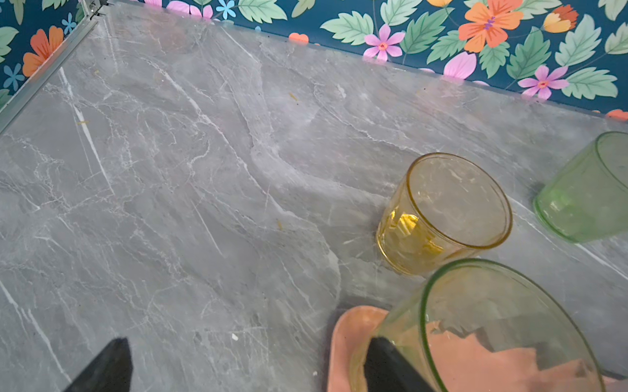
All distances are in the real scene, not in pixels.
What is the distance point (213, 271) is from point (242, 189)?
0.293ft

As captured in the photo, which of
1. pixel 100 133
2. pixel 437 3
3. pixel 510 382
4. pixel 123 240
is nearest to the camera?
pixel 510 382

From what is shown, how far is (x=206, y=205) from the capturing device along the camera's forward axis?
1.083 feet

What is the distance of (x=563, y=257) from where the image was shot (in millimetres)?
413

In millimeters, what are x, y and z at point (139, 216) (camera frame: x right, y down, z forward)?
(-173, 20, 304)

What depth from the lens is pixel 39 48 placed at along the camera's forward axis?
1.353 feet

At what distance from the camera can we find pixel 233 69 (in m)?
0.440

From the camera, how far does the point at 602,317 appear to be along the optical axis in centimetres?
38.6

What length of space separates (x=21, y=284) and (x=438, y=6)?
22.96 inches

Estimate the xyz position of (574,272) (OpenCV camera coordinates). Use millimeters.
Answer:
(261, 70, 407)

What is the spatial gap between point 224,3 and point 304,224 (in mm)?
373

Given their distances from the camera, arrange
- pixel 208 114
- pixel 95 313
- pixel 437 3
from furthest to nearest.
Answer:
1. pixel 437 3
2. pixel 208 114
3. pixel 95 313

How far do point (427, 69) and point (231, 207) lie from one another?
40.5 cm

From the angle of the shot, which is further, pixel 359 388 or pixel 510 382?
pixel 359 388

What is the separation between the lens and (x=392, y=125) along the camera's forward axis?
45.7 cm

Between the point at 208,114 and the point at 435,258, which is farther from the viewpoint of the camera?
the point at 208,114

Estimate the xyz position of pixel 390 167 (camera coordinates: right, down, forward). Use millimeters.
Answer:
(86, -33, 418)

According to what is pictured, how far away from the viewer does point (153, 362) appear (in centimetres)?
25.3

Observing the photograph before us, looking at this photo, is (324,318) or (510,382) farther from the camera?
(324,318)

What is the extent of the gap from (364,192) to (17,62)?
0.493 meters

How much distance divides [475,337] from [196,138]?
12.09 inches

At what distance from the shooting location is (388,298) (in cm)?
33.5

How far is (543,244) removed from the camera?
0.416 meters
